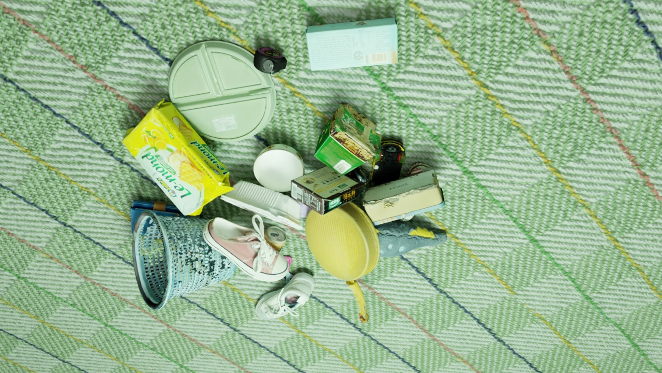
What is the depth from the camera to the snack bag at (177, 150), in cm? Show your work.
Edges: (143, 117), (213, 199)
Physical size across the view ≈ 23.5 cm
Apparent size = sqrt((213 - 143)^2 + (199 - 117)^2) = 108 px
Focal length ≈ 470 px
Depth = focal length * physical size / apparent size = 470 * 23.5 / 108 = 102.3 cm
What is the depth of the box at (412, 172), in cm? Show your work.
Edges: (415, 162), (410, 219)
Physical size across the view ≈ 13.3 cm
Apparent size = sqrt((415 - 410)^2 + (219 - 162)^2) = 57 px
Depth = focal length * physical size / apparent size = 470 * 13.3 / 57 = 109.7 cm
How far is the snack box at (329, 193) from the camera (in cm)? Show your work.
Edges: (295, 199), (361, 169)
Physical size across the view ≈ 15.6 cm
Apparent size = sqrt((361 - 295)^2 + (199 - 169)^2) = 72 px
Depth = focal length * physical size / apparent size = 470 * 15.6 / 72 = 101.8 cm
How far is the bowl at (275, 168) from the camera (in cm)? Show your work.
Edges: (253, 168), (304, 168)
Physical size across the view ≈ 11.5 cm
Apparent size = 304 - 253 = 51 px
Depth = focal length * physical size / apparent size = 470 * 11.5 / 51 = 106.0 cm
